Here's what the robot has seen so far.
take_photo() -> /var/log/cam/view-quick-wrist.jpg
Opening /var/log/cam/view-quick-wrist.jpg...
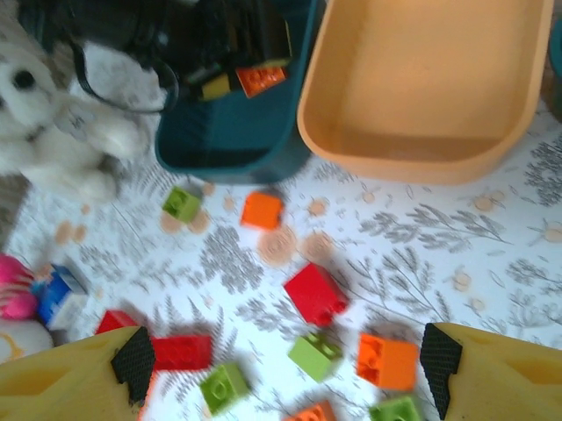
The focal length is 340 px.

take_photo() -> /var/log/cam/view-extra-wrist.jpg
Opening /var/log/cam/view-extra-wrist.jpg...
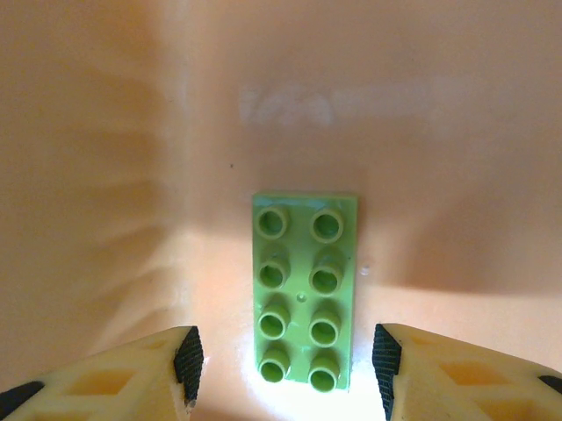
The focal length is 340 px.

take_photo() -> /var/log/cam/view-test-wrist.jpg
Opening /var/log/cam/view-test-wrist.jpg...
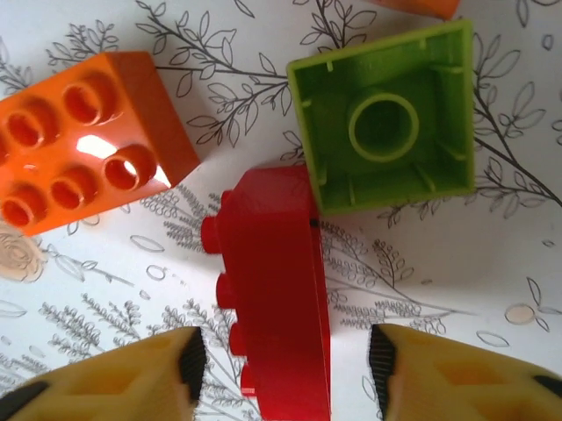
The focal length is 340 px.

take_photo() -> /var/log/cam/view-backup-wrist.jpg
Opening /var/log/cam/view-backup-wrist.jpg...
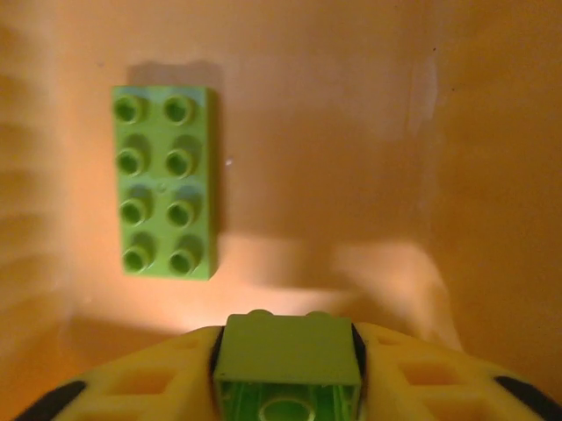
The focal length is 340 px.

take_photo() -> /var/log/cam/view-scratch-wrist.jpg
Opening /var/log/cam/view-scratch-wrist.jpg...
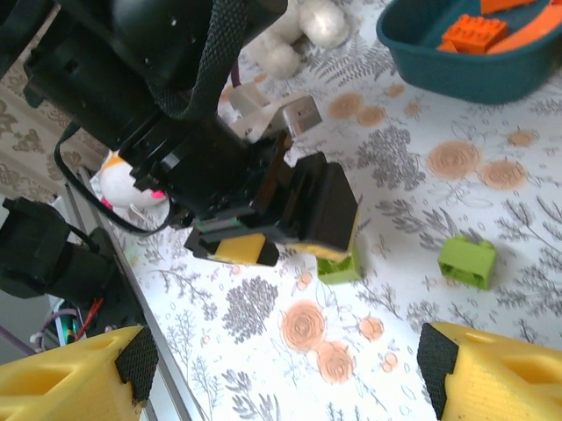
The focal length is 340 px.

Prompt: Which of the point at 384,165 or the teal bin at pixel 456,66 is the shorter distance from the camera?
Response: teal bin at pixel 456,66

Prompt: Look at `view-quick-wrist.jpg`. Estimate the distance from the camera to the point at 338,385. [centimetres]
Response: 27.1

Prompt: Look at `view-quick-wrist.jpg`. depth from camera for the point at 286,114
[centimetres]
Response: 36.7

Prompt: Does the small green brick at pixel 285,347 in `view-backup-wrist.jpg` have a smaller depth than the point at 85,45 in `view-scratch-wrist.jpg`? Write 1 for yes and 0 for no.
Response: 1

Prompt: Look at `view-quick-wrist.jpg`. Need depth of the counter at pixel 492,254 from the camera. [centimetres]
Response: 24.9

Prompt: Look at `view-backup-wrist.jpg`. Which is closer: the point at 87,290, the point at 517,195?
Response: point at 517,195

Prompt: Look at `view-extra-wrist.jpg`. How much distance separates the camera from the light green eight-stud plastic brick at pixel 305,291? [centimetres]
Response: 10.6

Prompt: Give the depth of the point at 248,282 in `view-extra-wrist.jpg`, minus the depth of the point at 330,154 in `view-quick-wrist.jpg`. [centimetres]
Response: -13.9

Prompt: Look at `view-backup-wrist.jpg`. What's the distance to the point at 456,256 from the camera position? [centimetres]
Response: 10.4

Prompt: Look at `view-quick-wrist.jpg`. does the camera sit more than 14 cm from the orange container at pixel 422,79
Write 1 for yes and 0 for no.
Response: 1

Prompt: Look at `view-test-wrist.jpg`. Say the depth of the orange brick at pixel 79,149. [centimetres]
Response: 7.8

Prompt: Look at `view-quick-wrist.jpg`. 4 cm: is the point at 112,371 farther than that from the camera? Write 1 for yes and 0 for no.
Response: 1

